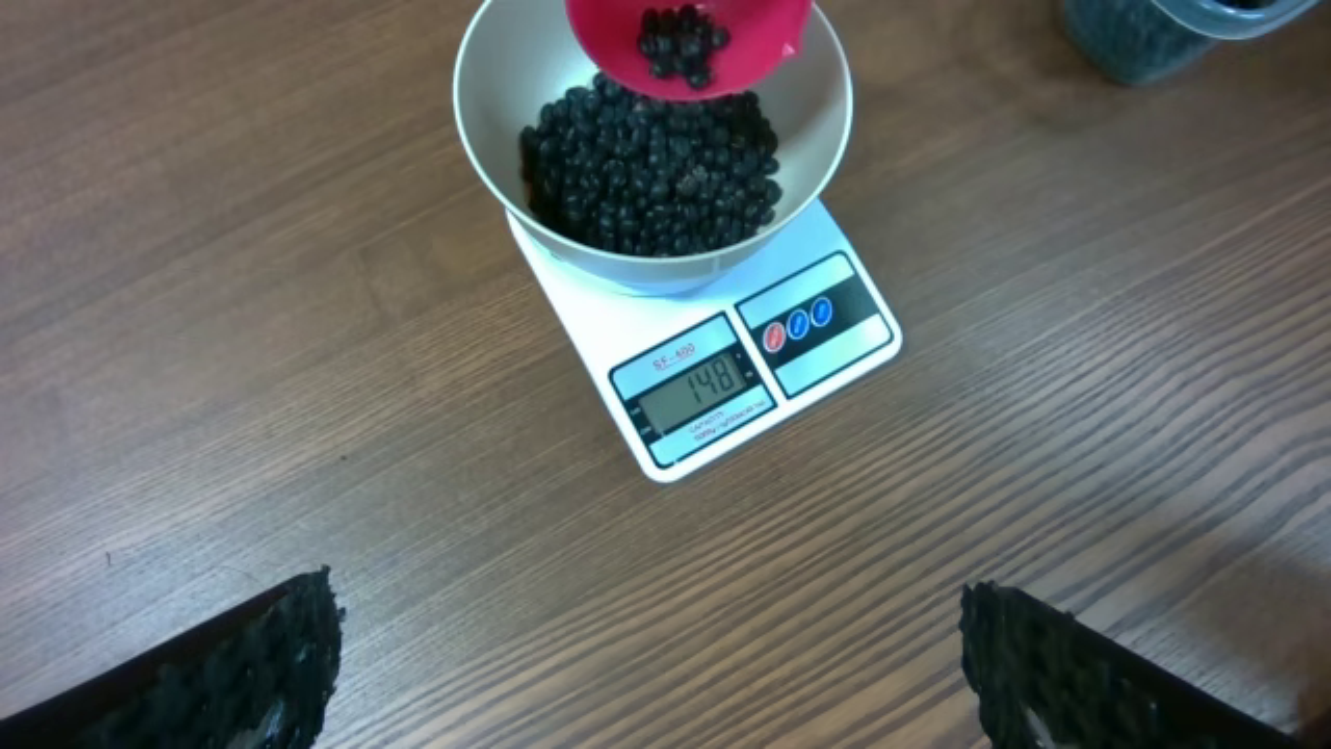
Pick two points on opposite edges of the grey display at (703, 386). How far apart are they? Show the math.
True size ~ 5.2 cm
Opposite edges: (647, 418), (738, 367)
Apparent size = sqrt((738 - 647)**2 + (418 - 367)**2) = 104 px
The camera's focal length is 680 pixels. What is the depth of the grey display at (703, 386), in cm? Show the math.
Depth = focal length * true size / apparent size = 680 * 5.2 / 104 = 34.0 cm
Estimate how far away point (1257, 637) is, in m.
0.331
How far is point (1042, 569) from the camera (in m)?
0.335
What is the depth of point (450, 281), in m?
0.361
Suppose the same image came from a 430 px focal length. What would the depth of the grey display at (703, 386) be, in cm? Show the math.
Depth = focal length * true size / apparent size = 430 * 5.2 / 104 = 21.5 cm
